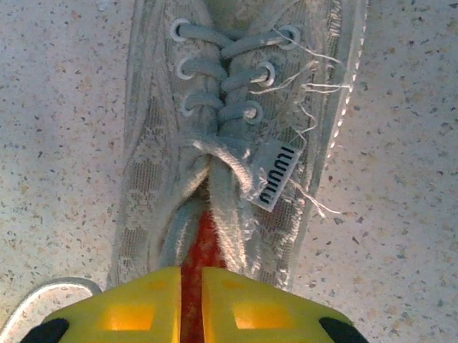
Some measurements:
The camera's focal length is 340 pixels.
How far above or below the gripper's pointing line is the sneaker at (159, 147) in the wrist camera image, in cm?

Up 1.9cm

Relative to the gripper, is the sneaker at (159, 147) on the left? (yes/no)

Yes

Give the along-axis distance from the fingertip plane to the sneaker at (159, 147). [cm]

4.9cm

